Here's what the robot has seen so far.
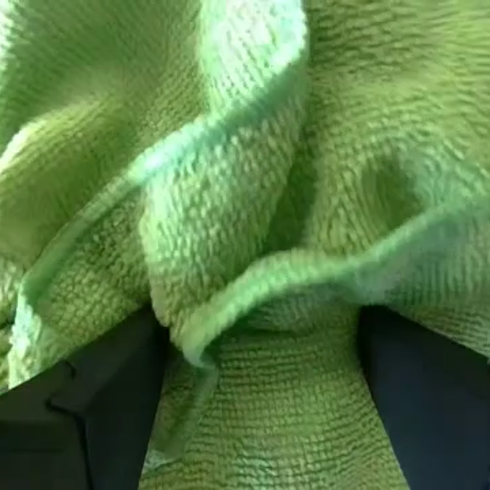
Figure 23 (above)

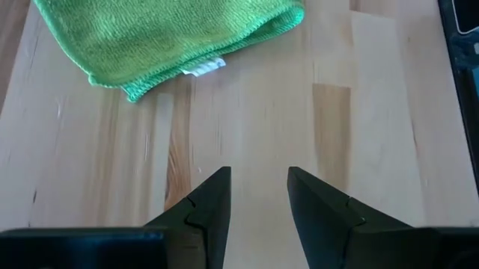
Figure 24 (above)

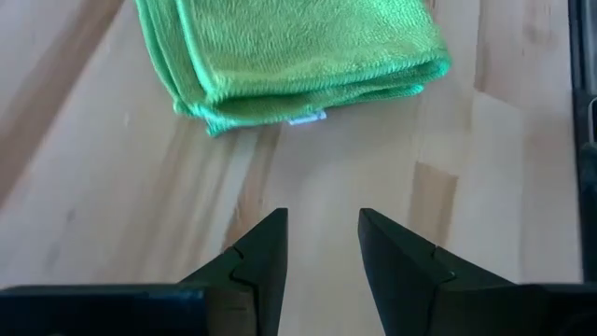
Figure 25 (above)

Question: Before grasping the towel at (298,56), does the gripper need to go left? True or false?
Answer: True.

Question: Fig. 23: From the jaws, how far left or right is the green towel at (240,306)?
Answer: Left 0.8 centimeters.

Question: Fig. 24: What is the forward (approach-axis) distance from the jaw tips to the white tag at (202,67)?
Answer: ~5.8 centimeters.

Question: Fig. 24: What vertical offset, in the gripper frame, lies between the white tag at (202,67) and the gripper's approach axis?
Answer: Up 4.5 centimeters.

